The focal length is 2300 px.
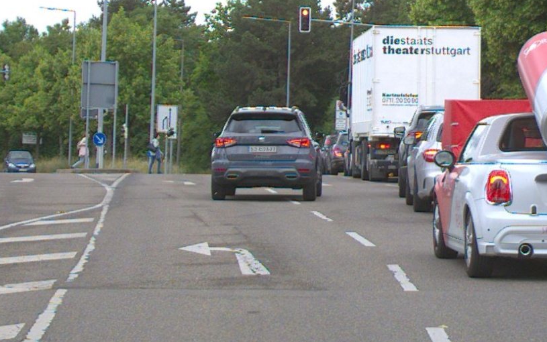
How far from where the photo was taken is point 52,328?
14709 mm

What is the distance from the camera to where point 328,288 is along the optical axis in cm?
1808

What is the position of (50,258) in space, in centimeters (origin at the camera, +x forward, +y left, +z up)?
(2080, 201, -79)

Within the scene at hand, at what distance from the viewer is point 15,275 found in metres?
19.0

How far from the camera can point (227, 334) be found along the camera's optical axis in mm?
14529

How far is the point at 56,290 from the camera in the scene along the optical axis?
17614mm

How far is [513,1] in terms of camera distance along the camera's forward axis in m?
66.7

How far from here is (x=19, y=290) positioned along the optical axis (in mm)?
17500

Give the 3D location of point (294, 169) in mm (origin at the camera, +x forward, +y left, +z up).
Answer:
(36561, -334, 16)

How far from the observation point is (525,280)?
754 inches

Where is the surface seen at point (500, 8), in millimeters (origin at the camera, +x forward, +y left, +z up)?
(66419, -6564, 4674)

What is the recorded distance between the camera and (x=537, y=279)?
19550 mm
